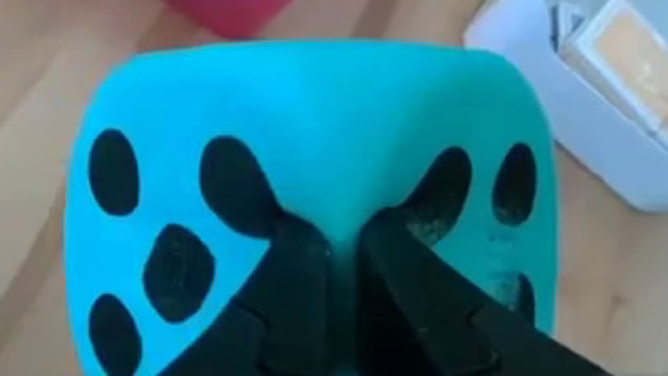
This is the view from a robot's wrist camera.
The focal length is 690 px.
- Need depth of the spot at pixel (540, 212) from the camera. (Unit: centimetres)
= 15.3
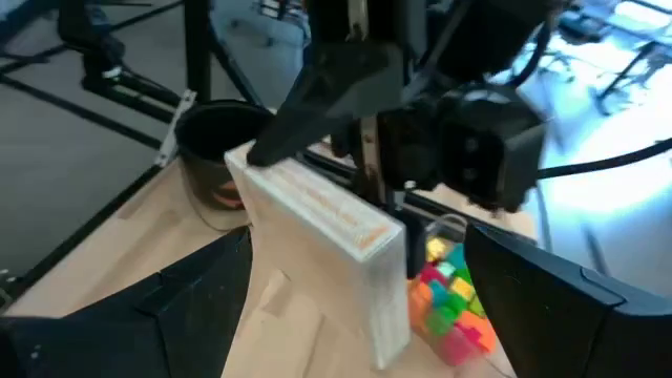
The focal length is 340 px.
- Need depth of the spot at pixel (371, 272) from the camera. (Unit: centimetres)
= 9.8
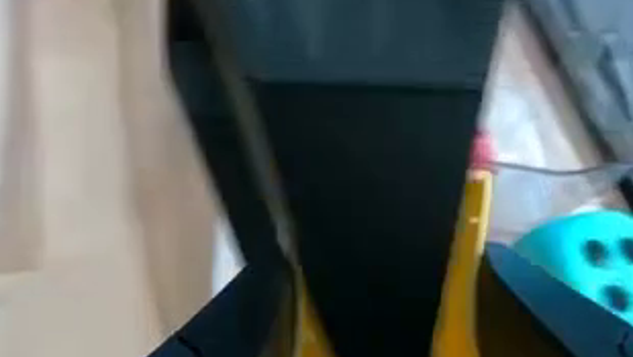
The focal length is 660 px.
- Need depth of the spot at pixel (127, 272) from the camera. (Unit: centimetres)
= 37.0
